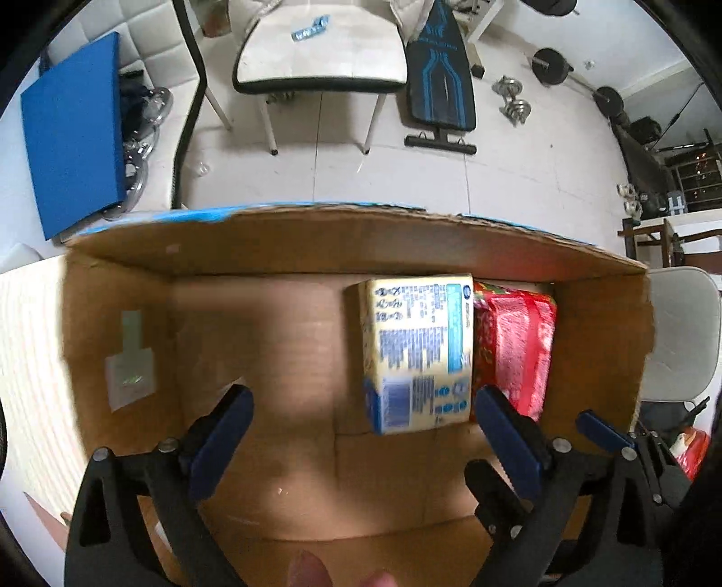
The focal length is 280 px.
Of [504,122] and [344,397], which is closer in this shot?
[344,397]

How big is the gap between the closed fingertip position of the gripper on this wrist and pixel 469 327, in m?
0.076

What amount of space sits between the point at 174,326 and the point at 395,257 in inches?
6.57

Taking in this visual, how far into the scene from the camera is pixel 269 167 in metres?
0.847

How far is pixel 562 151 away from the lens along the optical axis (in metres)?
1.092

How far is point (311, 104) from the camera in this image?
0.848 metres

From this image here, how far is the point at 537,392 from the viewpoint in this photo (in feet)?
0.609

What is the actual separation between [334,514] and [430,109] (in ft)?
3.821

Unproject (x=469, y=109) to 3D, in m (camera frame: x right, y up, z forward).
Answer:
(0.429, 0.798, 0.848)

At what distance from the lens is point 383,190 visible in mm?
924

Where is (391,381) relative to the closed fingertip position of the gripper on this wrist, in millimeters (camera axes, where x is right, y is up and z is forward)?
(16, -8, 25)

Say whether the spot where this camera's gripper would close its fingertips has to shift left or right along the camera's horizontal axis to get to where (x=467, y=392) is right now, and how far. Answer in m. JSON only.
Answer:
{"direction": "right", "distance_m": 0.068}

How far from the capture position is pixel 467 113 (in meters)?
0.853

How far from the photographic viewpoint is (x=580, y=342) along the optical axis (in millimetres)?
187

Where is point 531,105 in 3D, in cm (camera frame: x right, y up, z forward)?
(95.6, 114.9, 104.3)

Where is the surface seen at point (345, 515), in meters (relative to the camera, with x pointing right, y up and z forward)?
(-0.017, -0.195, 0.205)

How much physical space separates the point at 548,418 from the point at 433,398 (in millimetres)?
156

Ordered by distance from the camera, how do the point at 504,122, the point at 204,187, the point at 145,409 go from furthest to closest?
the point at 504,122, the point at 204,187, the point at 145,409

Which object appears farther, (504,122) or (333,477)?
(504,122)

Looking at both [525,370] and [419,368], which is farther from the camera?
[525,370]

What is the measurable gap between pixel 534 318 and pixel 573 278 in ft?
0.182

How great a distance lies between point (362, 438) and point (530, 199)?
1297mm

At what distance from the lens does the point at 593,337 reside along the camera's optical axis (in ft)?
0.568

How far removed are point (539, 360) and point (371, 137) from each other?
894 mm

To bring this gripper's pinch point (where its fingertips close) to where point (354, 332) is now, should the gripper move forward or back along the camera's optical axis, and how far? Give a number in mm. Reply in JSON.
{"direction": "forward", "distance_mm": 68}

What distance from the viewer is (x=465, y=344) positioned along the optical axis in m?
0.162

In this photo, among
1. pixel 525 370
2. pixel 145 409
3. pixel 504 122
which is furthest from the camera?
pixel 504 122
